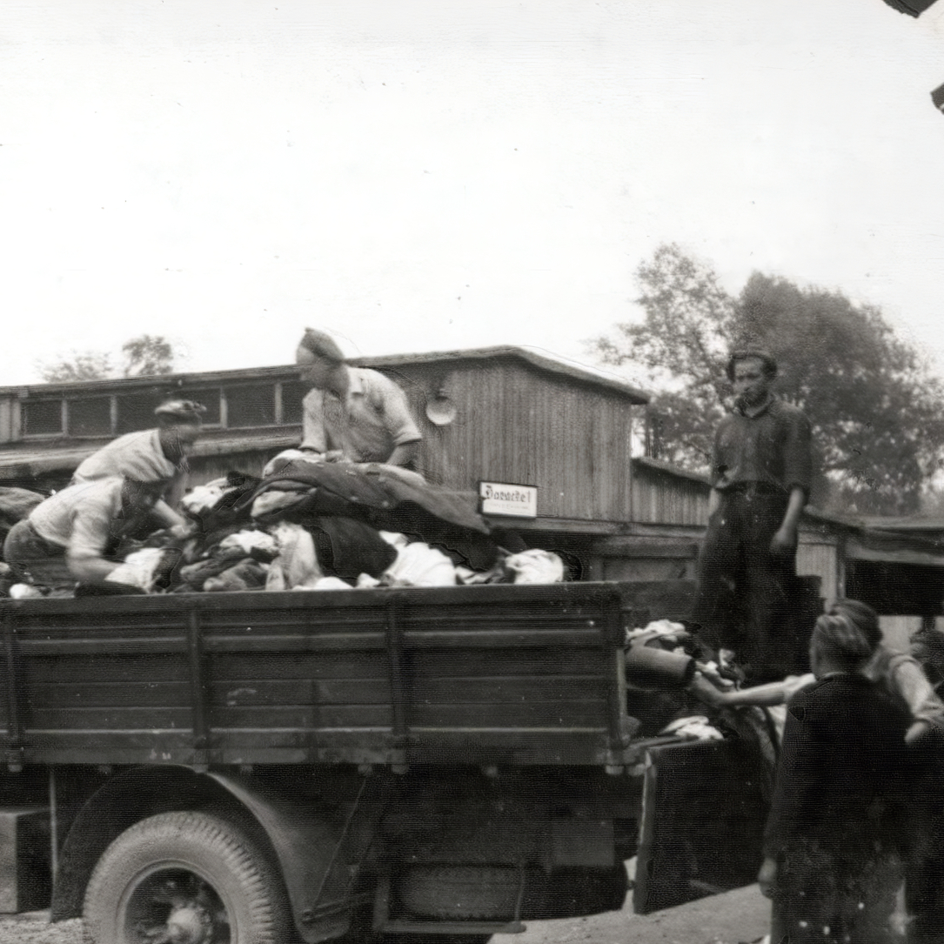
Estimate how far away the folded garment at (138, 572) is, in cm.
612.9
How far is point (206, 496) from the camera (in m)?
6.45
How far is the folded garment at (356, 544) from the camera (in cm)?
593.4
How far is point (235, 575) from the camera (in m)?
5.91
